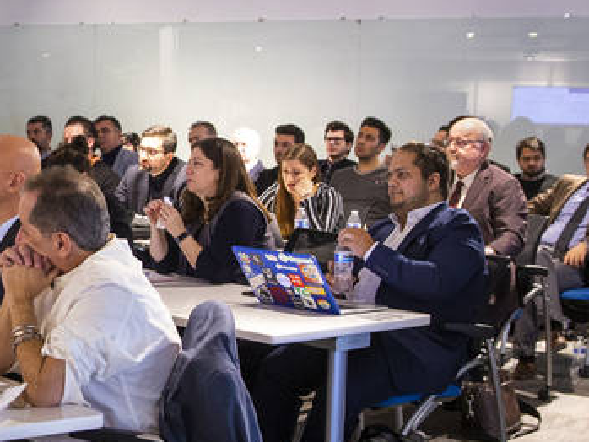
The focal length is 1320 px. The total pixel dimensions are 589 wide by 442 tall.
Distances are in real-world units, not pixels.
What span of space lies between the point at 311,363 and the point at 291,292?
37 centimetres

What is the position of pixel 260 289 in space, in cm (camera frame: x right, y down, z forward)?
(-12, 25, 483)

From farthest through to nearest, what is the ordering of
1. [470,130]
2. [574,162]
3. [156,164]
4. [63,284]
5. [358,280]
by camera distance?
[574,162] > [156,164] > [470,130] > [358,280] > [63,284]

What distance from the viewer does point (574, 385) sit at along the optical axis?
776 centimetres

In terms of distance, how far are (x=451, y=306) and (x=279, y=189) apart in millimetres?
2549

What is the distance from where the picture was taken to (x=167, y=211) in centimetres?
575

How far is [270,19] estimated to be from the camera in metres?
12.3

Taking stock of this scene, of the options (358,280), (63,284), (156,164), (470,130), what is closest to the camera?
(63,284)

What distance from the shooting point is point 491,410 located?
246 inches

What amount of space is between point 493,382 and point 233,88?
304 inches

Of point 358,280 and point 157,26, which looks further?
point 157,26

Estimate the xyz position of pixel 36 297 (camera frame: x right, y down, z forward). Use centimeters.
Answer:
(-65, 19, 329)

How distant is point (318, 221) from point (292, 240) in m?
0.68

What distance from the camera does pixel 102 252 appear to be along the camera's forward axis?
3.21 m

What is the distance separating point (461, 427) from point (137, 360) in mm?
3669

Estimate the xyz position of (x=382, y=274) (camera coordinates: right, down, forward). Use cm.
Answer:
(31, 19, 480)

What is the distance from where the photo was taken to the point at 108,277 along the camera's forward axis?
3101mm

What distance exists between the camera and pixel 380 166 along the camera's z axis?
30.2ft

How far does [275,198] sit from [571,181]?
2508 mm

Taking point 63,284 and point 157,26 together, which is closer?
point 63,284

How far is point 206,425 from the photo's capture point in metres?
2.93

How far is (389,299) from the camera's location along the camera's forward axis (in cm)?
492
